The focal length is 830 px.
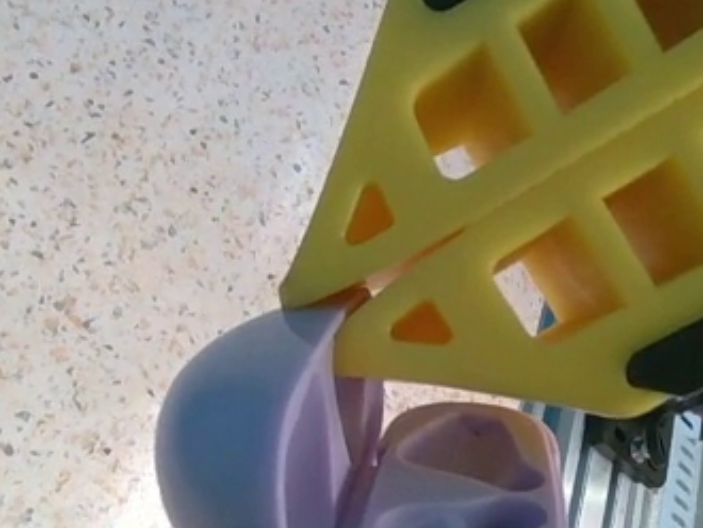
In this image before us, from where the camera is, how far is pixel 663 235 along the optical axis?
0.259ft

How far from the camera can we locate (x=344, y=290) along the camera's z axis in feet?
0.29

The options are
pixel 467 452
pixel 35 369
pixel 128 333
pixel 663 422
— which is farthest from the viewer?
pixel 663 422

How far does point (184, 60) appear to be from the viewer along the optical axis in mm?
303

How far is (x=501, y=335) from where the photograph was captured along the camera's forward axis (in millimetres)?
81

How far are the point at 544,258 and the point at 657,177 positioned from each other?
0.056 ft

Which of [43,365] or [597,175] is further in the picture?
[43,365]

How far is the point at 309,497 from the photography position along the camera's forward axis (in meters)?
0.07

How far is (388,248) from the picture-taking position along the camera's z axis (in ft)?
0.28

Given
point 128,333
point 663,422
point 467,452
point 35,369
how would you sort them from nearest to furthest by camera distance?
point 467,452 < point 35,369 < point 128,333 < point 663,422

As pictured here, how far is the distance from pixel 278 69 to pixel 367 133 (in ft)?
0.84

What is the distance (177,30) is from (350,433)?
246mm

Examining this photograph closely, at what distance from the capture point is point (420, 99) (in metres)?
0.08

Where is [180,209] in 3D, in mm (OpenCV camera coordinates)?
(-56, -18, 289)

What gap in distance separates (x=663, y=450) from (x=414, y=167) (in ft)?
1.33

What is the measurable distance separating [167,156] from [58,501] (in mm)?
114

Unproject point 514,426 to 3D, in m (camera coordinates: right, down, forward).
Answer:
(0.019, 0.019, 0.094)

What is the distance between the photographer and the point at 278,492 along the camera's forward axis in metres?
0.07

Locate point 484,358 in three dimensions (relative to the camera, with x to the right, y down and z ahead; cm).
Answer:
(1.3, 0.9, 8.2)

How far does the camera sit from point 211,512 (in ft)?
0.22

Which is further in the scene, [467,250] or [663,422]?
[663,422]

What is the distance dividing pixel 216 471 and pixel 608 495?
38.8 cm

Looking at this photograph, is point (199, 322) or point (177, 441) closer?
point (177, 441)
